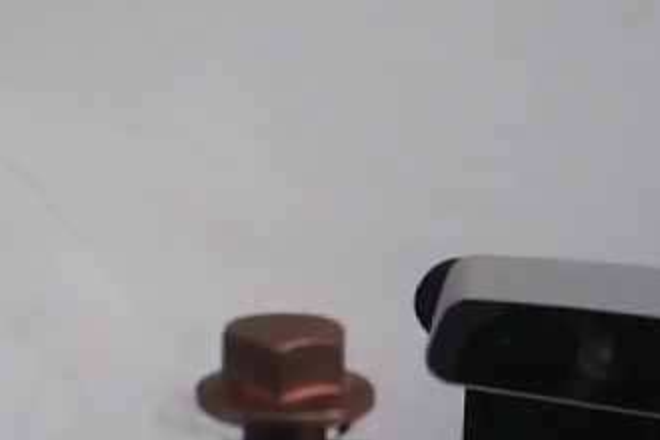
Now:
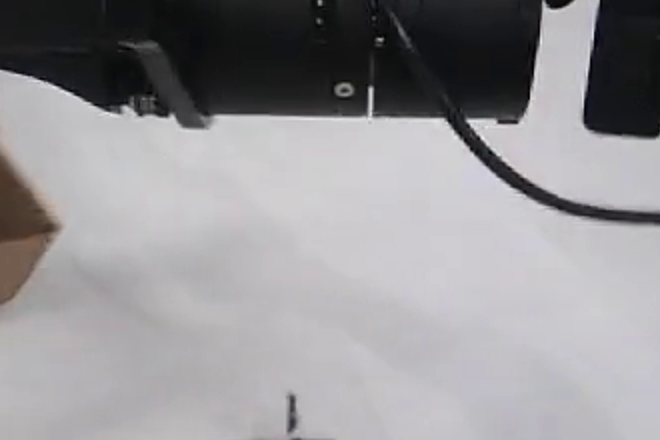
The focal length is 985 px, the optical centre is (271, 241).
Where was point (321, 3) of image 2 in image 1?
moved
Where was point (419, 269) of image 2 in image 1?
out of view
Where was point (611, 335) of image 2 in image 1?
[160, 328]
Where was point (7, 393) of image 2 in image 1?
out of view
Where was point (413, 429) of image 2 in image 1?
out of view
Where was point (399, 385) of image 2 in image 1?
out of view
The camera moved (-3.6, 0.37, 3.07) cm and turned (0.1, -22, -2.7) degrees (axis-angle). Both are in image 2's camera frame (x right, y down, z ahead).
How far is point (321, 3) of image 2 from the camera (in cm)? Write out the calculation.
In image 1: it moved, so can't triangulate
Estimated depth: about 27.8 cm
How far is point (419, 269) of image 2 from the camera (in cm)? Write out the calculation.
In image 1: out of view, so can't triangulate
Estimated depth: about 59.9 cm
